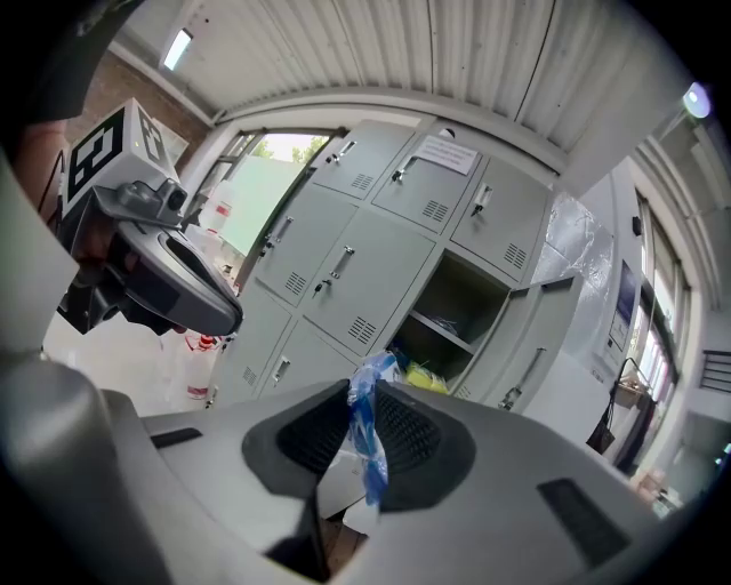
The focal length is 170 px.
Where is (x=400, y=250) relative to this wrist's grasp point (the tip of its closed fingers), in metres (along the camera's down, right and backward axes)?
(-0.187, 0.115, -0.408)

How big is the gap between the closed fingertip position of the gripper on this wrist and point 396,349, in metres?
0.586

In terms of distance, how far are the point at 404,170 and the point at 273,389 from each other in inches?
37.59

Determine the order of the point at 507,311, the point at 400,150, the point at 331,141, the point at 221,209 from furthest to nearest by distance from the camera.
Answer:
the point at 331,141, the point at 221,209, the point at 400,150, the point at 507,311

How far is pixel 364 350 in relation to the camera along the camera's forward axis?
20.00 inches

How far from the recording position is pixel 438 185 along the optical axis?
20.09 inches

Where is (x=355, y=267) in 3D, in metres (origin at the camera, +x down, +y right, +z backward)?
(-0.083, -0.029, -0.537)

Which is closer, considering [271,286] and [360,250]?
[360,250]

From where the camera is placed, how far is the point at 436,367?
799 millimetres

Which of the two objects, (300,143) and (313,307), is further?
(300,143)

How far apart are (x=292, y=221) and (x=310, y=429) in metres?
0.694

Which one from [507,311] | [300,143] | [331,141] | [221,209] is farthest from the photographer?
[300,143]

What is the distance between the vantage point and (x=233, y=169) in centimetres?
191.1

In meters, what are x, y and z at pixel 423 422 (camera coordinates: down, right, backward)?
(0.053, 0.024, -0.061)

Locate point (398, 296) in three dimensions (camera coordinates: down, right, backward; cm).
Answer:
(0.6, 9.7, -50.3)

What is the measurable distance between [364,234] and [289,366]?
525 millimetres

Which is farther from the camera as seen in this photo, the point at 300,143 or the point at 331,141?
the point at 300,143

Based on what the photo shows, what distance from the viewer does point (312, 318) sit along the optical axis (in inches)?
21.76

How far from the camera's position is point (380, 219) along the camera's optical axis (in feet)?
1.767

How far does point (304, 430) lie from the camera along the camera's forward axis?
0.061 metres

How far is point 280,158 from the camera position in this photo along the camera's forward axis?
176.9 centimetres

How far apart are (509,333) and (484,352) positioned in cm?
10.0

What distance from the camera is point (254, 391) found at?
23.28 inches

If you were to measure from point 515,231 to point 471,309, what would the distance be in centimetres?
44.5

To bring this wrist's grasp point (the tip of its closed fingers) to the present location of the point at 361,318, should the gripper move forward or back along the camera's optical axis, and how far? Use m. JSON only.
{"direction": "forward", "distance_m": 0.413}

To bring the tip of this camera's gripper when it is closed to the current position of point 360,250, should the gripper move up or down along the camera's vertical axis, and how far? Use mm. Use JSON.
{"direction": "up", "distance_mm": 192}

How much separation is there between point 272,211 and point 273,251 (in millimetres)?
1335
